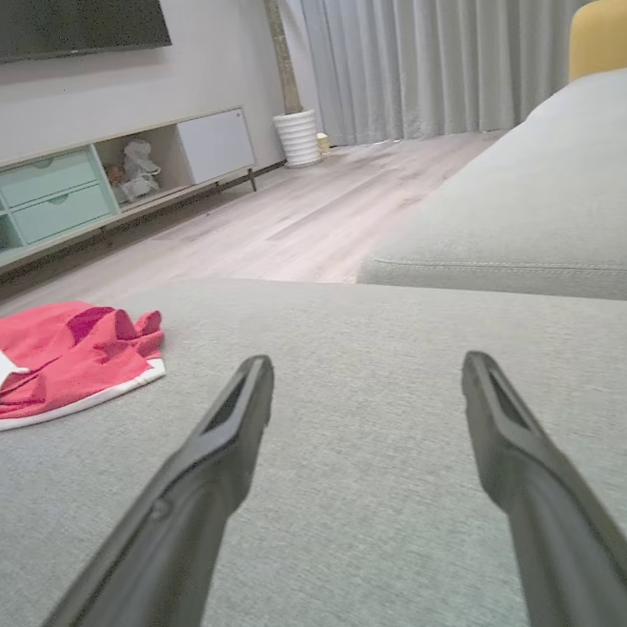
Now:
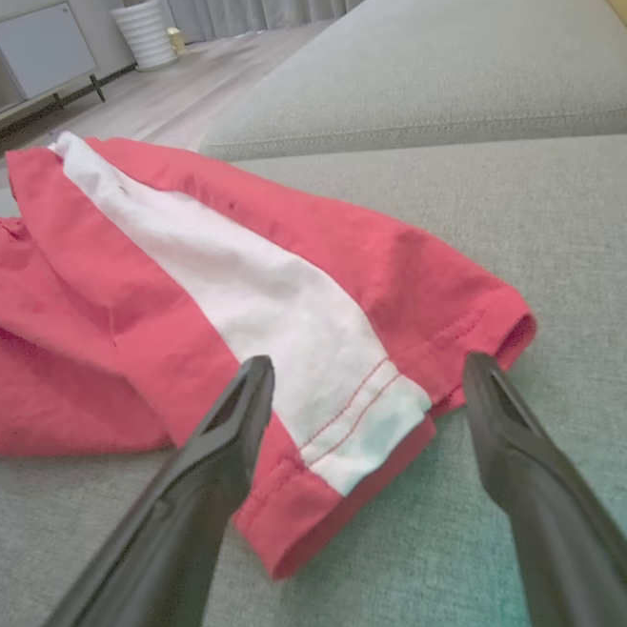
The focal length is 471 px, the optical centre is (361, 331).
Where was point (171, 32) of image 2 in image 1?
[320, 137]
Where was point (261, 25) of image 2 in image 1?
[399, 135]
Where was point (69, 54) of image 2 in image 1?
[234, 150]
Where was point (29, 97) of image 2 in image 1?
[196, 183]
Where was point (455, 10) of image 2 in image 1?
[622, 151]
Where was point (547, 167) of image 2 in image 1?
out of view
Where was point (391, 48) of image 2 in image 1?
[560, 185]
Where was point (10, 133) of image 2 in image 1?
[174, 210]
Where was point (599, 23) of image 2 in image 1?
out of view
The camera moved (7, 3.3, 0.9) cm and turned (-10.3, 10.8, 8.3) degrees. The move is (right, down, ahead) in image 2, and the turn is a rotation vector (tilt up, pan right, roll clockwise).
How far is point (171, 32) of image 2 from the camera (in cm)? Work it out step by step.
Same point in image 1: (320, 137)
Lens distortion: small
Without the rotation = (320, 137) rotated by (10.3, -10.8, -8.3) degrees = (180, 34)
Disparity in x = 180 − 171 = 9 px, too small to triangulate
Estimated depth ≈ 311.1 cm
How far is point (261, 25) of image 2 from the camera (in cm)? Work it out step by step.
Same point in image 1: (399, 135)
Lens distortion: small
Without the rotation = (399, 135) rotated by (10.3, -10.8, -8.3) degrees = (271, 27)
Disparity in x = 271 − 261 = 10 px
Pixels from centre = 271 − 361 = -90 px
Depth = (focal length × move right − pixels from centre × move ahead) ÷ disparity = (471 × 7 − (-90) × 0.9) ÷ 10 = (3297 − (-81)) ÷ 10 = 3378 ÷ 10 = 337.8 cm
